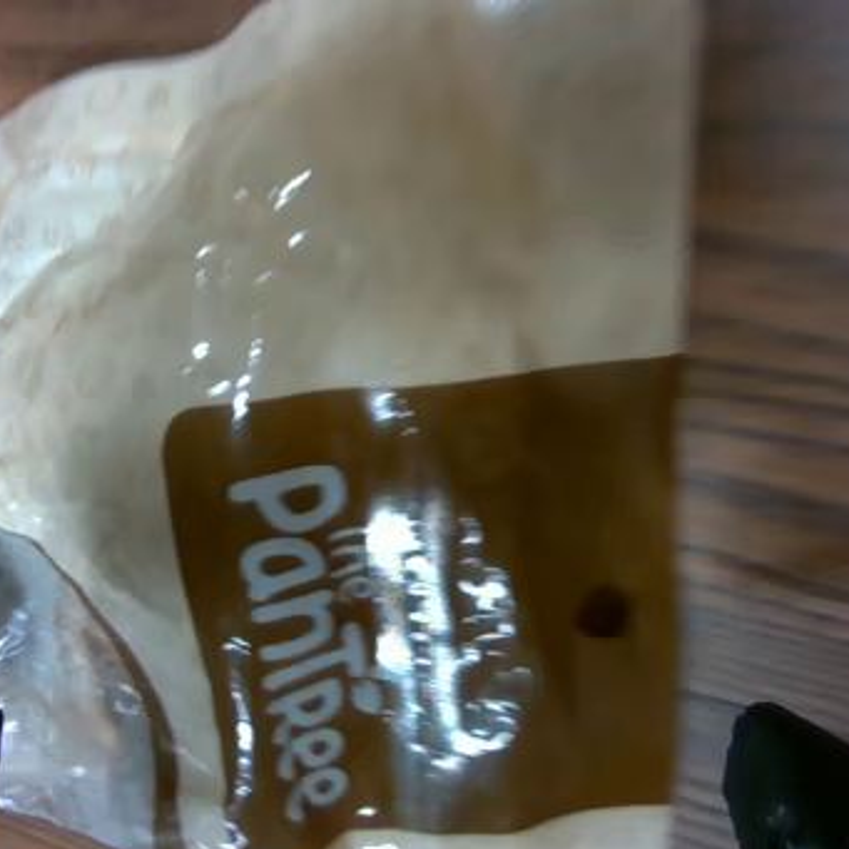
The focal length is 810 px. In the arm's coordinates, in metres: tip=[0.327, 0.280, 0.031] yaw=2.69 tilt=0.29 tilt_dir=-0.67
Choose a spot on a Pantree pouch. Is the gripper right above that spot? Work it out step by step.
Pantree pouch: pixel (329, 245)
Spot straight below the gripper: (390, 675)
Offset right in the image ≈ -0.011 m
Offset up in the image ≈ 0.054 m
Image right, in the arm's axes = (cos(yaw), sin(yaw)) = (cos(2.69), sin(2.69)) = (-0.900, 0.436)
Image up, in the arm's axes = (-sin(yaw), cos(yaw)) = (-0.436, -0.900)
Move = offset right × image right + offset up × image up = -0.011 × (-0.900, 0.436) + 0.054 × (-0.436, -0.900) = (-0.014, -0.053) m
Target = tip + move = (0.327, 0.280) + (-0.014, -0.053) = (0.313, 0.227) m
Distance to move = √((-0.014)² + (-0.053)²) = 0.055 m
Lined up (within 0.02 m)? 0.055 ≥ 0.02, so no
